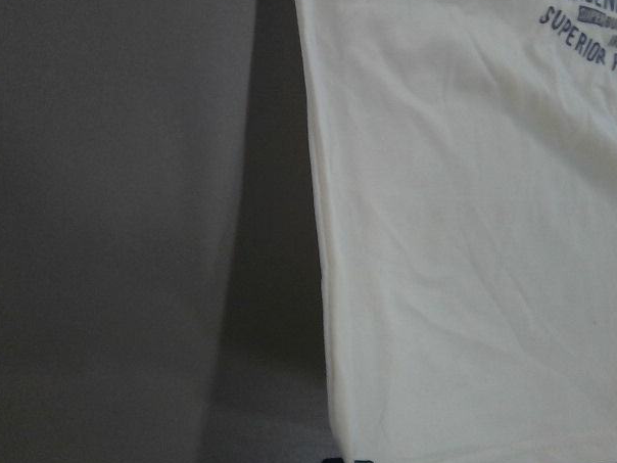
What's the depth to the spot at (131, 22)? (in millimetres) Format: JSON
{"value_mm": 194}
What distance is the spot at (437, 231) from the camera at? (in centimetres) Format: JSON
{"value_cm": 23.1}
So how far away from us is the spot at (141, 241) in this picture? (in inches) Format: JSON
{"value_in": 7.8}
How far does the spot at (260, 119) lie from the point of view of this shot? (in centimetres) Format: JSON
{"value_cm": 20.9}
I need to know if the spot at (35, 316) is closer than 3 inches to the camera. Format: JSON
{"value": false}
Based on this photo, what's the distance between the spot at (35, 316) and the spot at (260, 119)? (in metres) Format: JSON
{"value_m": 0.121}
